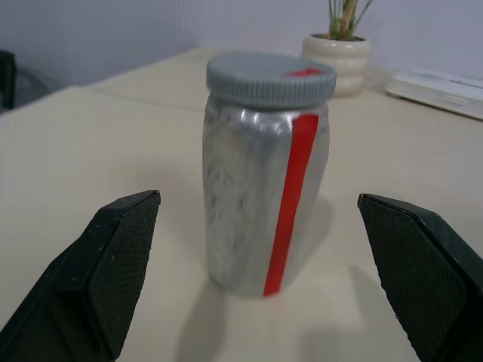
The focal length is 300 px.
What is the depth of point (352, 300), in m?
0.14
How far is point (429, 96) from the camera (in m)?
0.40
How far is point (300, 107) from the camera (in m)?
0.10
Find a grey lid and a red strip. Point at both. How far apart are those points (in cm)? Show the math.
Grey lid: pixel (255, 79), depth: about 9.4 cm
Red strip: pixel (306, 124), depth: about 10.0 cm
Difference in the image plane: about 2.2 cm
Depth difference = 10.0 - 9.4 = 0.6 cm
Distance = sqrt(difference in the image plane^2 + depth difference^2) = sqrt(2.2^2 + 0.6^2) = 2.3 cm
